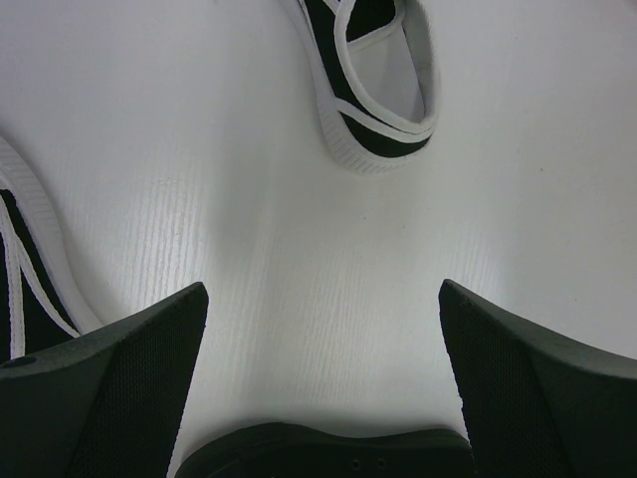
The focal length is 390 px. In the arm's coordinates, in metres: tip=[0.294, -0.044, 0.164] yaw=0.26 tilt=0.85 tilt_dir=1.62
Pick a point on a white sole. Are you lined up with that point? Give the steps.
White sole: pixel (18, 178)
Spot straight below the gripper: (277, 255)
Error right in the picture ≈ -0.162 m
Error up in the picture ≈ 0.055 m
Picture right, in the arm's axes = (cos(yaw), sin(yaw)) = (cos(0.26), sin(0.26)) = (0.966, 0.257)
Picture up, in the arm's axes = (-sin(yaw), cos(yaw)) = (-0.257, 0.966)
Move = error right × picture right + error up × picture up = -0.162 × (0.966, 0.257) + 0.055 × (-0.257, 0.966) = (-0.171, 0.011) m
Target = tip + move = (0.294, -0.044) + (-0.171, 0.011) = (0.123, -0.033) m
Length of the move = √((-0.171)² + 0.011²) = 0.171 m
Lined up (within 0.02 m)? 0.171 ≥ 0.02, so no
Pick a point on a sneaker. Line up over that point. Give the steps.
Sneaker: pixel (368, 47)
Spot straight below the gripper: (277, 255)
Error right in the picture ≈ 0.060 m
Error up in the picture ≈ 0.142 m
Picture right, in the arm's axes = (cos(yaw), sin(yaw)) = (cos(0.26), sin(0.26)) = (0.966, 0.257)
Picture up, in the arm's axes = (-sin(yaw), cos(yaw)) = (-0.257, 0.966)
Move = error right × picture right + error up × picture up = 0.060 × (0.966, 0.257) + 0.142 × (-0.257, 0.966) = (0.021, 0.153) m
Target = tip + move = (0.294, -0.044) + (0.021, 0.153) = (0.315, 0.109) m
Length of the move = √(0.021² + 0.153²) = 0.154 m
Lined up before the move (within 0.02 m)? 0.154 ≥ 0.02, so no
